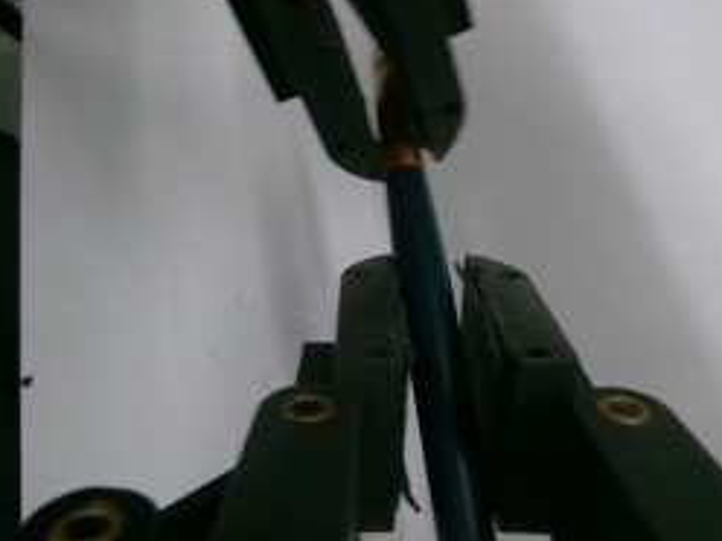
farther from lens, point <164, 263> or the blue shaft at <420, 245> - point <164, 263>
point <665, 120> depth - 18 centimeters
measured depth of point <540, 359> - 7 centimeters
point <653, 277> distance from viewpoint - 16 centimeters
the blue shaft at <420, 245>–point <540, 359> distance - 3 centimeters
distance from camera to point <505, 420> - 7 centimeters
